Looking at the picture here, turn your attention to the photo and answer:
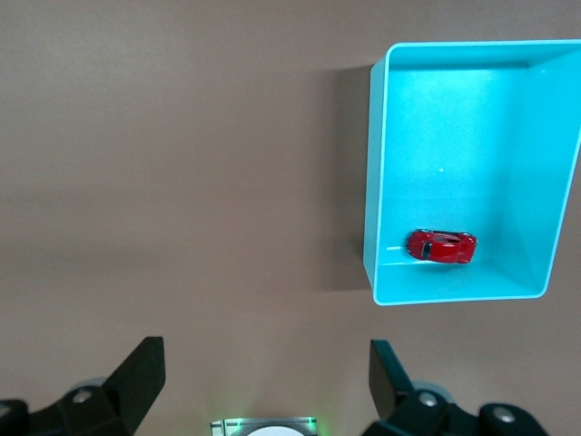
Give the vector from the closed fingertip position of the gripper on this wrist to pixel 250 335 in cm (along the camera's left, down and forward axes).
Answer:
(6.0, 13.4, 42.2)

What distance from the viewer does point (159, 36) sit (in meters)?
0.445

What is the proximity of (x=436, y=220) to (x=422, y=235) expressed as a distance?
1.51 inches

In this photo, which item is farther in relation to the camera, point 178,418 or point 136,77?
point 178,418

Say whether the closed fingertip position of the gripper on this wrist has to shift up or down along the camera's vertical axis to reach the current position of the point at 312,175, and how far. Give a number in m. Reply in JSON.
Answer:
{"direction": "up", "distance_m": 0.123}

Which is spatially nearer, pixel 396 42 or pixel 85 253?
pixel 396 42

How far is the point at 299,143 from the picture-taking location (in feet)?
1.625

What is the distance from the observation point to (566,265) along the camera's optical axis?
57.1 cm

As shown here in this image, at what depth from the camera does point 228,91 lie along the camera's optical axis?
47.0cm

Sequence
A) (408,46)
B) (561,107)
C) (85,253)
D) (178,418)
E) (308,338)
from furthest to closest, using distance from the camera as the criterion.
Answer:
(178,418)
(308,338)
(85,253)
(561,107)
(408,46)

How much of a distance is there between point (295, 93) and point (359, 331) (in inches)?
15.61

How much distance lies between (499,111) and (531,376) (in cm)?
48.3

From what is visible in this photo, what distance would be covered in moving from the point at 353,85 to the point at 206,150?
0.221 m

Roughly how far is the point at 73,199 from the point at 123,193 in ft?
0.240

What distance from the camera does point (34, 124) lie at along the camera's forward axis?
0.471 meters

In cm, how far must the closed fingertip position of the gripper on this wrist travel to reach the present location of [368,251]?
36.5

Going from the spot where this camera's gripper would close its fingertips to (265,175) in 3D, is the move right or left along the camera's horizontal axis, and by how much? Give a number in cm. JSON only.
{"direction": "left", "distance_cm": 2.8}

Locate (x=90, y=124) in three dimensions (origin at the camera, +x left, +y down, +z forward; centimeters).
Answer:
(27.5, -12.9, 47.4)

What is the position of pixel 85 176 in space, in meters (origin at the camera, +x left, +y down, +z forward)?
(0.294, -0.061, 0.495)

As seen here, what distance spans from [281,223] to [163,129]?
0.698 ft

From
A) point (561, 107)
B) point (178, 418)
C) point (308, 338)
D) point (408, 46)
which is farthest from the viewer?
point (178, 418)

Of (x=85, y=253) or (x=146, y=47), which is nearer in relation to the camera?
(x=146, y=47)

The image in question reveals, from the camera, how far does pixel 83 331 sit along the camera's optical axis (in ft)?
1.870

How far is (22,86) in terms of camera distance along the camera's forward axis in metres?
0.456

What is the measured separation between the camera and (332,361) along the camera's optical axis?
0.609m

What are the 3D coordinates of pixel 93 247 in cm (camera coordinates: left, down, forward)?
(30.2, 4.2, 52.7)

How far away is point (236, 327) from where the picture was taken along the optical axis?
0.580 metres
